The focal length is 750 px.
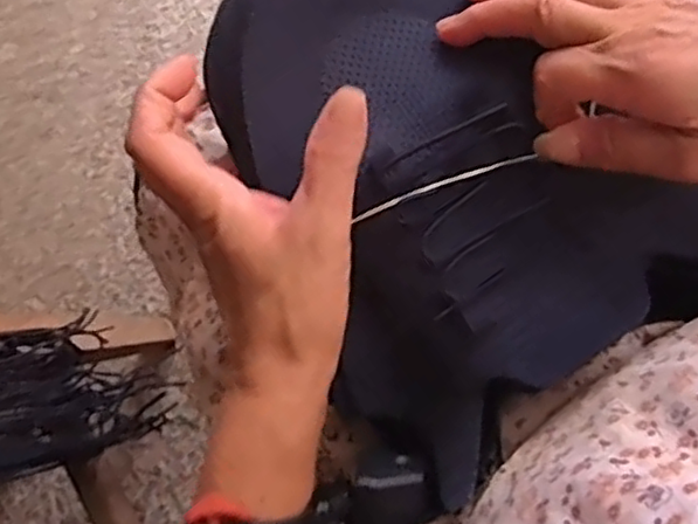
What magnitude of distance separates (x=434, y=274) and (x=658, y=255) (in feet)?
0.317

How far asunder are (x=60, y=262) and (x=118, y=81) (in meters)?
0.225

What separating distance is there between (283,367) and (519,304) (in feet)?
0.330

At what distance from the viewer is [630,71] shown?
27.1 centimetres

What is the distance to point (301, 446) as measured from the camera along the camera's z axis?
1.010 ft

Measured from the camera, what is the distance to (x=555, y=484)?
10.47 inches

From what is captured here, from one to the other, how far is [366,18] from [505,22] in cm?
7.0

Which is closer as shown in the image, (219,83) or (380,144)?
(380,144)

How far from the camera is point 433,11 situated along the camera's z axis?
338 millimetres

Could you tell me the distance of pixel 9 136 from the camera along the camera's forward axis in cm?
96.9

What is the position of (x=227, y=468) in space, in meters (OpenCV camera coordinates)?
(-0.043, 0.077, 0.304)

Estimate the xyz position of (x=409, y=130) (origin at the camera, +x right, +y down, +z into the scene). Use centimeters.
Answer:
(2.8, -5.9, 33.0)

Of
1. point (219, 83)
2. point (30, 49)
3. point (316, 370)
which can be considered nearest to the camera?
point (316, 370)

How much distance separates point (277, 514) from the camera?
0.304m

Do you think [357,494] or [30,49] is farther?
[30,49]

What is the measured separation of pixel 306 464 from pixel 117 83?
0.741 meters

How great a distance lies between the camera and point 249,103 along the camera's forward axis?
1.111 feet

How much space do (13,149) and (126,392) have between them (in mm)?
448

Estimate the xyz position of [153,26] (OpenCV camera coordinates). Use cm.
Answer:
(-23.3, -29.1, 93.1)

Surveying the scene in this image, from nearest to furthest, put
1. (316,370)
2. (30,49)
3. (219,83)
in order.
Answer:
1. (316,370)
2. (219,83)
3. (30,49)

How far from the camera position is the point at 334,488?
32.8 cm

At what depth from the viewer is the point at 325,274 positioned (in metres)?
0.309
